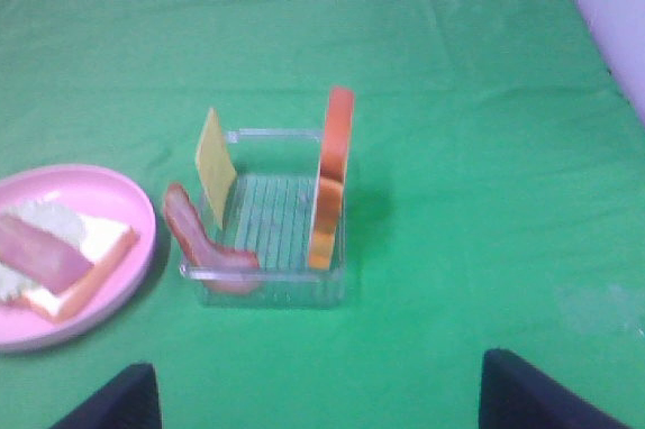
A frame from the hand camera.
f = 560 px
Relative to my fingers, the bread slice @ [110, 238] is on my left.
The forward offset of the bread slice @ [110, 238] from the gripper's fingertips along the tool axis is 37.9 centimeters.
